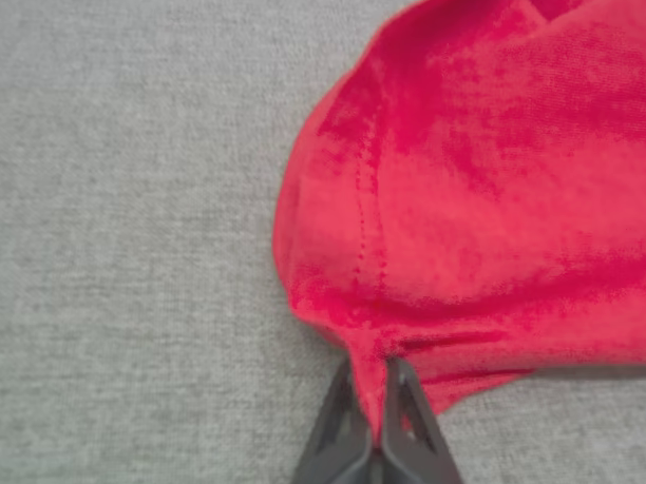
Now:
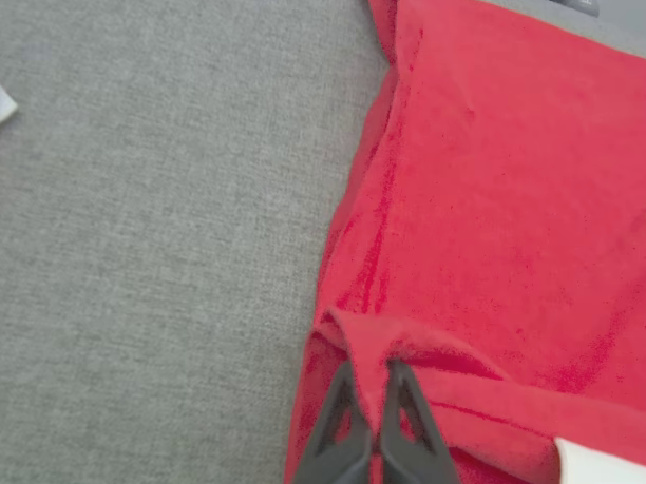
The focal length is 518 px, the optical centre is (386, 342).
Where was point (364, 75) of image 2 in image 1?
out of view
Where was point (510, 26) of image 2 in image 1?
out of view
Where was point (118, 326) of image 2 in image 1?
out of view
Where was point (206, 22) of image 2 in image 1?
out of view
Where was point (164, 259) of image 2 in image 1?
out of view
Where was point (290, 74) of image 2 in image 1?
out of view
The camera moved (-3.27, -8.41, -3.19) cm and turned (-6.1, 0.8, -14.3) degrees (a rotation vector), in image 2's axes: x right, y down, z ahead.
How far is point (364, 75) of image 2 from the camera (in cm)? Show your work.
In image 1: out of view, so can't triangulate
Estimated depth ≈ 20.1 cm
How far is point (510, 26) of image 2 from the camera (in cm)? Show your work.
In image 1: out of view, so can't triangulate
Estimated depth ≈ 23.9 cm
